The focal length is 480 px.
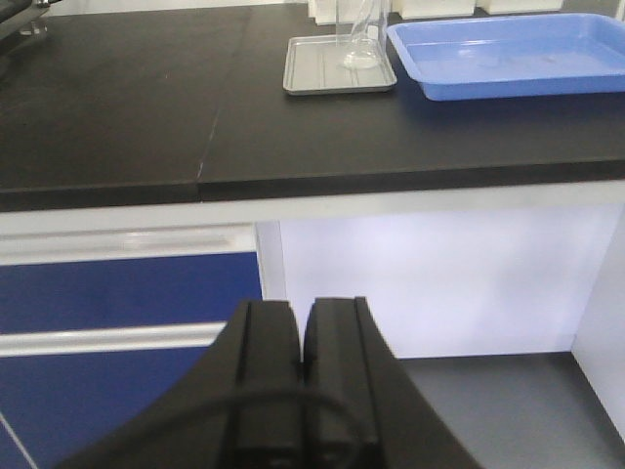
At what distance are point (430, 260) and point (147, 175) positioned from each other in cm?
68.3

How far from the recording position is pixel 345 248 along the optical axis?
0.974 m

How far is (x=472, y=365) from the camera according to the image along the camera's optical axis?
118.0 centimetres

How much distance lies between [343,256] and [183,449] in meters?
0.923

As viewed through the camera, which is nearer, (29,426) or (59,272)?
(59,272)

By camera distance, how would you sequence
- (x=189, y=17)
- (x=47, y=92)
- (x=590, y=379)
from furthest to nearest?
(x=590, y=379)
(x=189, y=17)
(x=47, y=92)

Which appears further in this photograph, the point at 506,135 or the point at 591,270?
the point at 591,270

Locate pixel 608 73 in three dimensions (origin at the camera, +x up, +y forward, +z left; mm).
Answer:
(153, 536, -336)

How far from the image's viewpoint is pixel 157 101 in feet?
2.059

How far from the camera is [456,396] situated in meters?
1.113

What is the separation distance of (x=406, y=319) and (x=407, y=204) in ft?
2.259

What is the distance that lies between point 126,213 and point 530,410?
3.275ft

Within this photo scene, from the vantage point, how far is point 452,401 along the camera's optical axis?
3.623 ft

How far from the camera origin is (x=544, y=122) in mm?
516

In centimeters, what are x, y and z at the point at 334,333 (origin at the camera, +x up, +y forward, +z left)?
(-2.6, 10.3, -0.7)

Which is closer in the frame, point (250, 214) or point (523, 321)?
point (250, 214)

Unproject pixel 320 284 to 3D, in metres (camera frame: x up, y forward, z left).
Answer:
(-0.153, 1.027, -0.039)

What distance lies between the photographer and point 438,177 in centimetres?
45.3

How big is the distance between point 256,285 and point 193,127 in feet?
0.643

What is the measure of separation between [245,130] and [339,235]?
45.5 cm

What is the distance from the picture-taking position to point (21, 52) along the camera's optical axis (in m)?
0.844

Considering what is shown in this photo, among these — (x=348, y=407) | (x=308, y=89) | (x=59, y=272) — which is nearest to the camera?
(x=348, y=407)

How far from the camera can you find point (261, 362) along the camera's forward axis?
0.095 m
